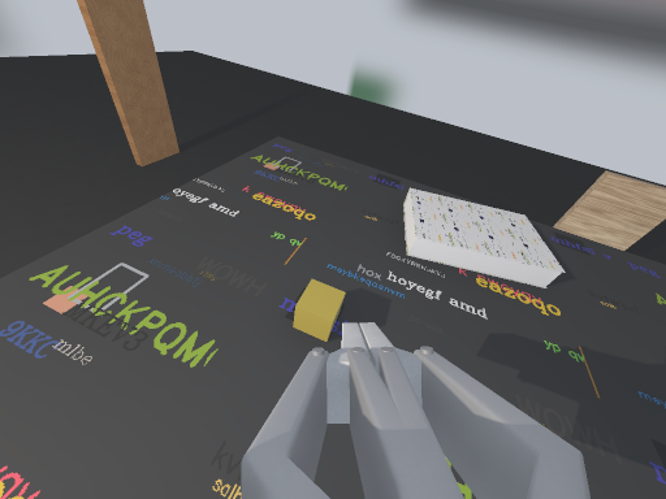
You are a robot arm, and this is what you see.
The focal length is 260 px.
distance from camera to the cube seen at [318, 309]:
22.7 centimeters
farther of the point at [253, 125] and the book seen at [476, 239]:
the point at [253, 125]
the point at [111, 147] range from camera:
181.3 centimeters
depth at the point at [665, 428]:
23.9 centimeters
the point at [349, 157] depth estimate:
237.1 centimeters
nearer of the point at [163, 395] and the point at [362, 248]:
the point at [163, 395]
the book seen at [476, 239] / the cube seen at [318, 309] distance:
25.5 centimeters
